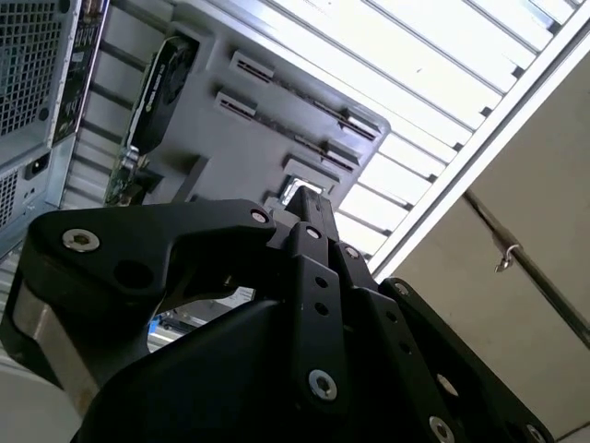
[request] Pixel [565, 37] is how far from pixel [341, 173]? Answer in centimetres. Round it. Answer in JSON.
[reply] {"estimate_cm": 23}
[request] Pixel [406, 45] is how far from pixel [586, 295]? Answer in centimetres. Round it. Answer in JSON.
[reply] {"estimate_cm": 179}
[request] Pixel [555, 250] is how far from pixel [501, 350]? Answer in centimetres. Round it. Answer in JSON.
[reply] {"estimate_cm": 60}
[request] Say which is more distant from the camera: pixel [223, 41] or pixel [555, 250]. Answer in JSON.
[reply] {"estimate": "pixel [555, 250]"}
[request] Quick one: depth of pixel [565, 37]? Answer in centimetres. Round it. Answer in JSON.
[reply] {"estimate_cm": 31}
